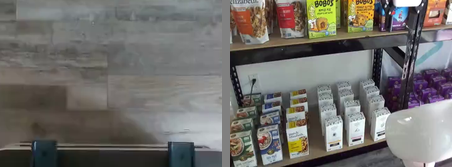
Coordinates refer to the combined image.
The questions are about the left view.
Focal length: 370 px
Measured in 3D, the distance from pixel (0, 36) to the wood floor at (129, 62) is 352 millimeters.
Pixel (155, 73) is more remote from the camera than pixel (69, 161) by 348 millimeters.
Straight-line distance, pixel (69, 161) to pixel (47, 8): 489 millimeters.
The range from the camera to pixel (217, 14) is 1017 millimeters.
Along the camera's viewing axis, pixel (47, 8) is 996 millimeters out.
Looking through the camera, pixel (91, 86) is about 993 millimeters away.
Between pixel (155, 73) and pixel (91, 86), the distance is 173 millimeters.
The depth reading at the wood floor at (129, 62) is 1000 millimeters.
